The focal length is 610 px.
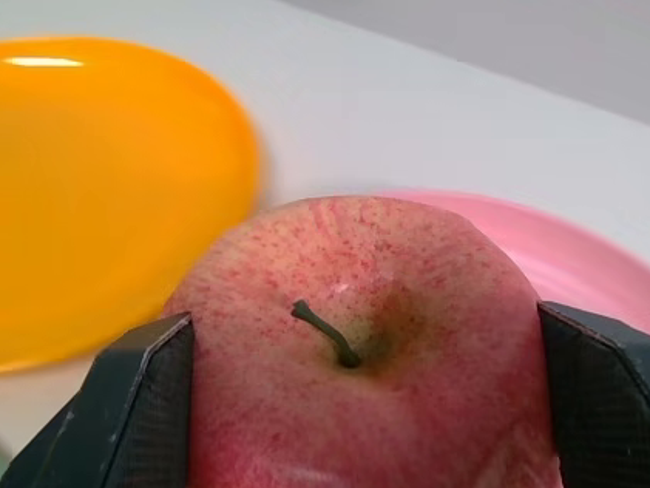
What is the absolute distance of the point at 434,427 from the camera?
84 mm

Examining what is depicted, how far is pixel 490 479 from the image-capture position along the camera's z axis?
0.269 feet

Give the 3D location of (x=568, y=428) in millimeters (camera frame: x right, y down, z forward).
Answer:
(35, 26, 86)

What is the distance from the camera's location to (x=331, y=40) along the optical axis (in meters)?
0.374

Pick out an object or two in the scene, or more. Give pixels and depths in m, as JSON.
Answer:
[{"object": "pink-red apple", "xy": [365, 402], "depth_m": 0.088}]

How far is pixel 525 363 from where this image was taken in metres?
0.093

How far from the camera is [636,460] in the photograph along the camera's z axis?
0.069 metres

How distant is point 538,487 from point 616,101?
0.319 meters

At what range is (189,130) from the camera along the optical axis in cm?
28.8

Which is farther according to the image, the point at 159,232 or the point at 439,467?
the point at 159,232

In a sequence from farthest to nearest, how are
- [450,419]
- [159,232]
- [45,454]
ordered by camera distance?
[159,232], [450,419], [45,454]

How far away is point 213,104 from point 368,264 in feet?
0.670

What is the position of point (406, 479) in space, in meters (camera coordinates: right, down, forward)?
(0.011, 0.031, 0.079)

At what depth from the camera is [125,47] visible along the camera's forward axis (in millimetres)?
308

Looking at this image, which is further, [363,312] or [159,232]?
[159,232]

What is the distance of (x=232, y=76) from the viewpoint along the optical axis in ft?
1.109

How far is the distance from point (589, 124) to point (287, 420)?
30.2 cm
